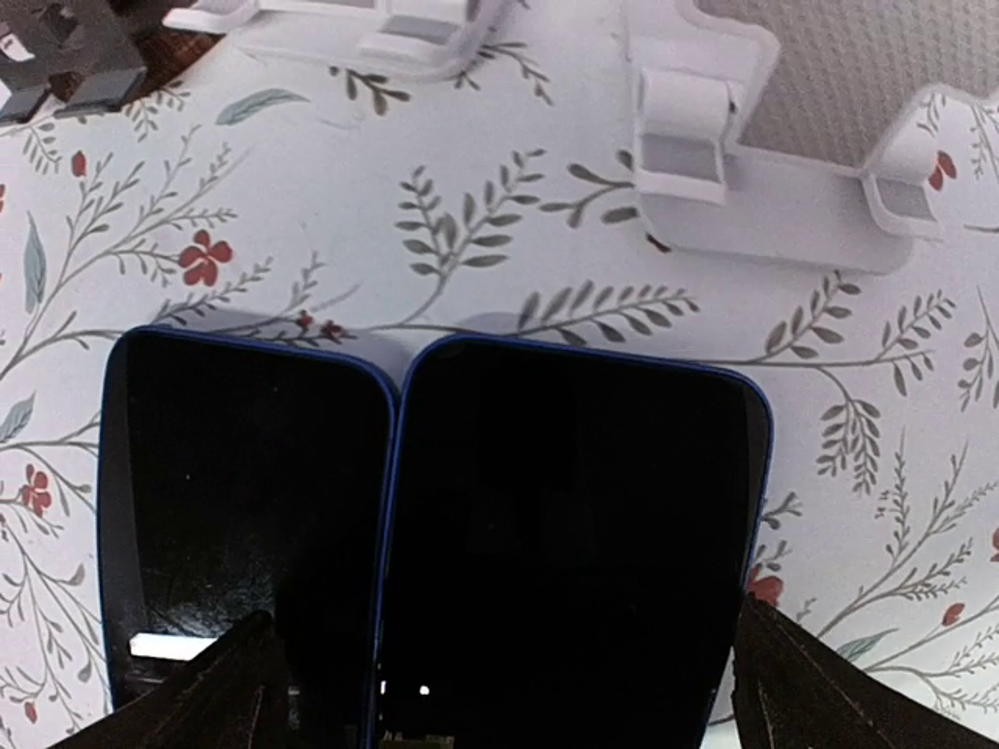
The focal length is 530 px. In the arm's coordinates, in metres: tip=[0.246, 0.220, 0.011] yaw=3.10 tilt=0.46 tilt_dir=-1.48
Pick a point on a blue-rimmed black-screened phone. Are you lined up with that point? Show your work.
Blue-rimmed black-screened phone: pixel (570, 529)
Going straight down, the gripper lands at: (509, 638)
Gap right in the image ≈ 0.012 m
Gap up in the image ≈ 0.023 m
Image right, in the arm's axes = (cos(yaw), sin(yaw)) = (cos(3.10), sin(3.10)) = (-0.999, 0.042)
Image up, in the arm's axes = (-sin(yaw), cos(yaw)) = (-0.042, -0.999)
Move = gap right × image right + gap up × image up = 0.012 × (-0.999, 0.042) + 0.023 × (-0.042, -0.999) = (-0.013, -0.022) m
Goal = tip + move = (0.246, 0.220) + (-0.013, -0.022) = (0.233, 0.198) m
Distance to move = √((-0.013)² + (-0.022)²) = 0.026 m
Lined up (within 0.02 m)? 0.026 ≥ 0.02, so no
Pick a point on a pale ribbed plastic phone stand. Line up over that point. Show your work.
Pale ribbed plastic phone stand: pixel (796, 203)
Going straight down, the gripper lands at: (509, 638)
Gap right in the image ≈ 0.060 m
Gap up in the image ≈ 0.085 m
Image right, in the arm's axes = (cos(yaw), sin(yaw)) = (cos(3.10), sin(3.10)) = (-0.999, 0.042)
Image up, in the arm's axes = (-sin(yaw), cos(yaw)) = (-0.042, -0.999)
Move = gap right × image right + gap up × image up = 0.060 × (-0.999, 0.042) + 0.085 × (-0.042, -0.999) = (-0.064, -0.082) m
Goal = tip + move = (0.246, 0.220) + (-0.064, -0.082) = (0.182, 0.138) m
Distance to move = √((-0.064)² + (-0.082)²) = 0.104 m
Lined up before the move (within 0.02 m)? 0.104 ≥ 0.02, so no
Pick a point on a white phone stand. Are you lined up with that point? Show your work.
White phone stand: pixel (765, 188)
Going straight down, the gripper lands at: (509, 638)
Gap right in the image ≈ 0.053 m
Gap up in the image ≈ 0.087 m
Image right, in the arm's axes = (cos(yaw), sin(yaw)) = (cos(3.10), sin(3.10)) = (-0.999, 0.042)
Image up, in the arm's axes = (-sin(yaw), cos(yaw)) = (-0.042, -0.999)
Move = gap right × image right + gap up × image up = 0.053 × (-0.999, 0.042) + 0.087 × (-0.042, -0.999) = (-0.057, -0.085) m
Goal = tip + move = (0.246, 0.220) + (-0.057, -0.085) = (0.189, 0.135) m
Distance to move = √((-0.057)² + (-0.085)²) = 0.102 m
Lined up (within 0.02 m)? 0.102 ≥ 0.02, so no
